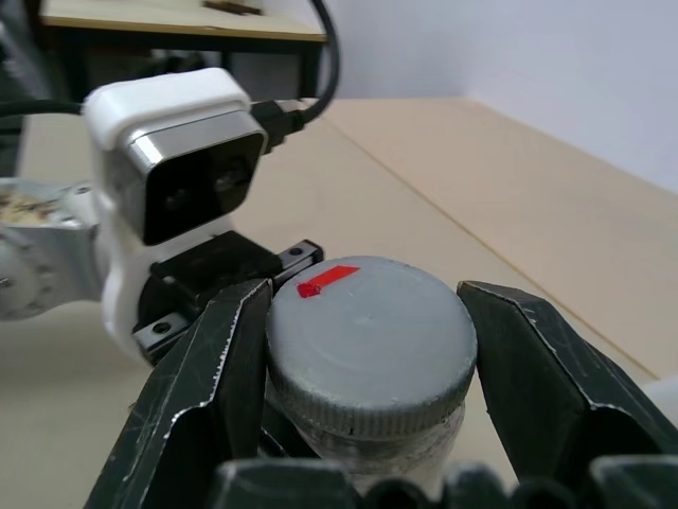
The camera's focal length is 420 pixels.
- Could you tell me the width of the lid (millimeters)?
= 43
